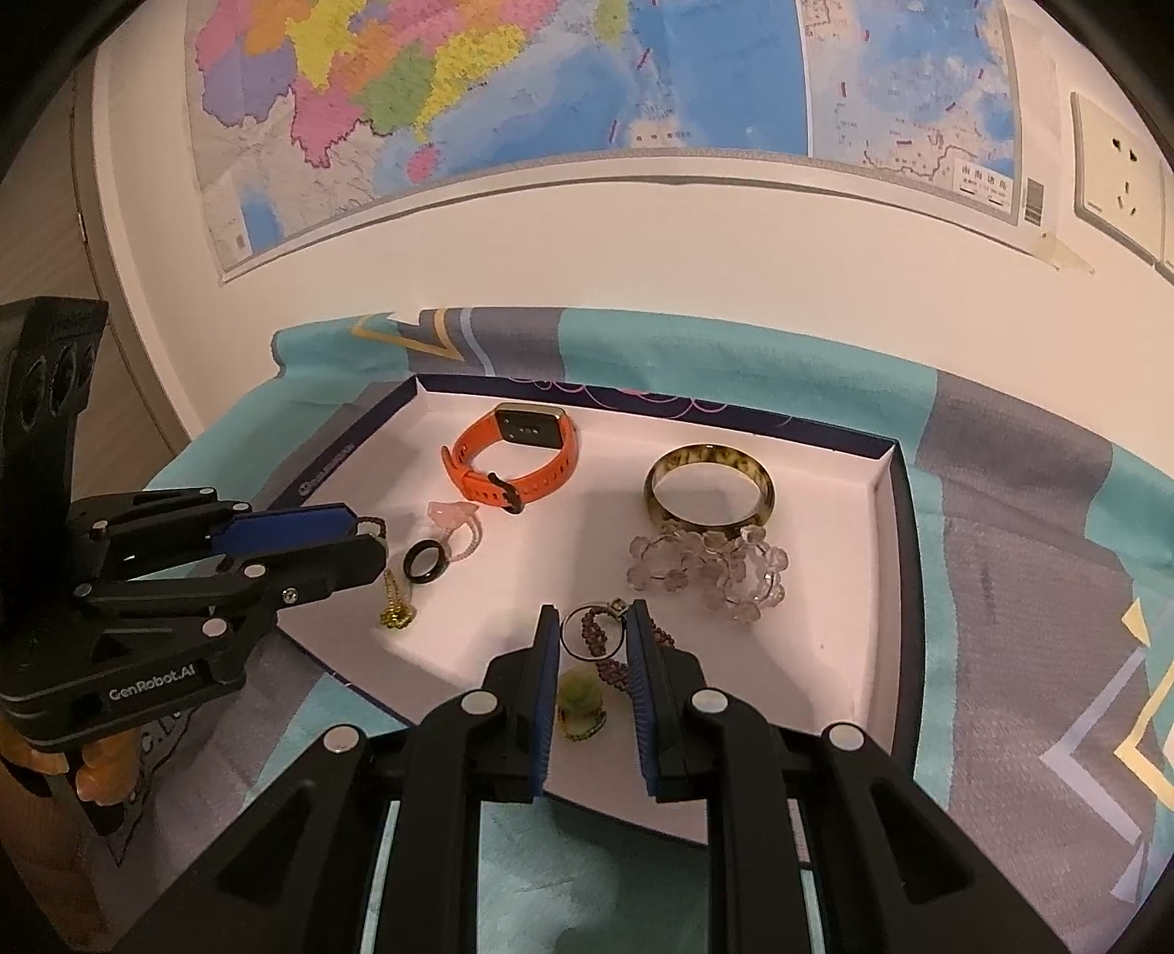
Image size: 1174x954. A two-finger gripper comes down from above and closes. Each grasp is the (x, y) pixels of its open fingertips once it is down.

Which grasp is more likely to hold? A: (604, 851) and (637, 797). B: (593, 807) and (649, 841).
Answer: A

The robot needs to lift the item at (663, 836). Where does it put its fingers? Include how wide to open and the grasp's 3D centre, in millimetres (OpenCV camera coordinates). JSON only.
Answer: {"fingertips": [[611, 862], [643, 791]], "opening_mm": 25, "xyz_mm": [11, 96, 109]}

